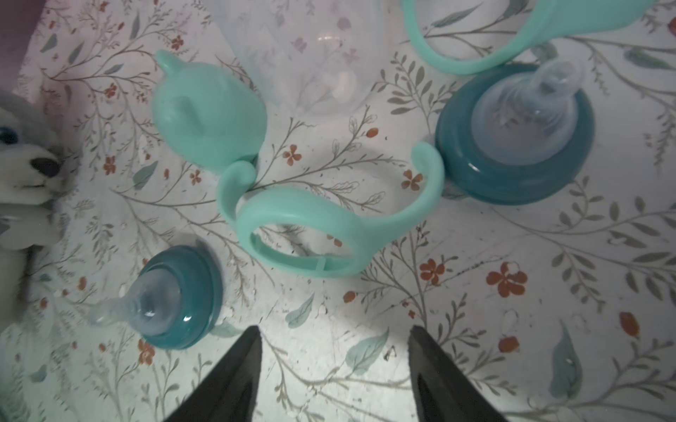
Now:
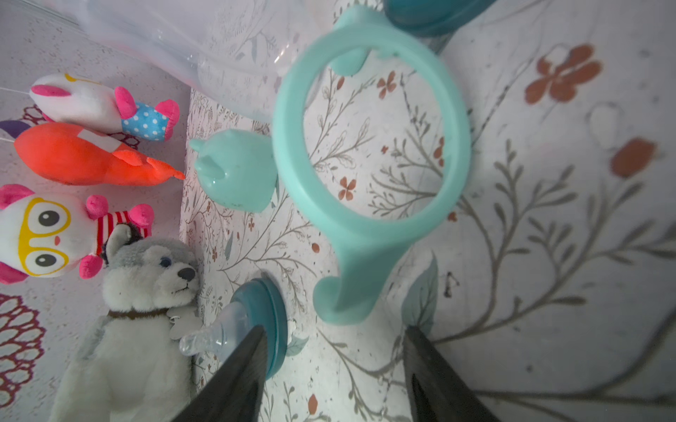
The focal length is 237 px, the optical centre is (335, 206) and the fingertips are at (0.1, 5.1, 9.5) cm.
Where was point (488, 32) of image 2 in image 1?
[492, 217]
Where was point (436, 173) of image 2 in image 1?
[416, 280]
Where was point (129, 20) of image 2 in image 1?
out of view
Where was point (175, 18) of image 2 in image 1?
out of view
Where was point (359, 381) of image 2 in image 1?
[289, 382]
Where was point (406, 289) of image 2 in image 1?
[357, 340]
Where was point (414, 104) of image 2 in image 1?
[424, 218]
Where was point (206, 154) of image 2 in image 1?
[185, 95]
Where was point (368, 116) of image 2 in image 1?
[385, 191]
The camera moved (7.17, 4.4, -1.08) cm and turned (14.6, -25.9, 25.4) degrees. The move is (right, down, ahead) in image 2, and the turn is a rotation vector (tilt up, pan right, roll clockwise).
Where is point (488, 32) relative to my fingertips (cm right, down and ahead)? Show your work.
In image 1: (492, 217)
Lens distortion: small
With the camera's turn undone = (492, 217) rotated by (-14.6, 25.9, -25.4) degrees = (730, 156)
Parallax in x = 730 - 488 = 242 px
Pixels from centre = 730 - 335 = 395 px
Depth = (focal length * move right - pixels from centre * move ahead) / parallax = (237 * 7.17 - 395 * (-1.08)) / 242 = (1699.29 - (-426.6)) / 242 = 2125.89 / 242 = 8.8 cm
Right of the camera ≈ 5.7 cm
Down from the camera ≈ -6.1 cm
From the fingertips = (right, down, depth) - fingertips = (5.7, -6.1, 8.8) - (0.1, 5.1, 9.5) = (5.6, -11.2, -0.7) cm
Would closing now pinch that exact spot? no
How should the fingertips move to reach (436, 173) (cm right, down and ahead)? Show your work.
In image 1: (416, 280)
Lens distortion: small
With the camera's turn undone = (416, 280) rotated by (-14.6, 25.9, -25.4) degrees = (652, 299)
Parallax in x = 652 - 436 = 216 px
Pixels from centre = 652 - 335 = 317 px
Depth = (focal length * move right - pixels from centre * move ahead) / parallax = (237 * 7.17 - 317 * (-1.08)) / 216 = (1699.29 - (-342.36)) / 216 = 2041.65 / 216 = 9.5 cm
Right of the camera = (x - centre x) * depth / focal length = (436 - 335) * 9.5 / 237 = 4.0 cm
Down from the camera = (y - centre y) * depth / focal length = (173 - 206) * 9.5 / 237 = -1.3 cm
From the fingertips = (right, down, depth) - fingertips = (4.0, -1.3, 9.5) - (0.1, 5.1, 9.5) = (3.9, -6.4, 0.0) cm
Would closing now pinch that exact spot? no
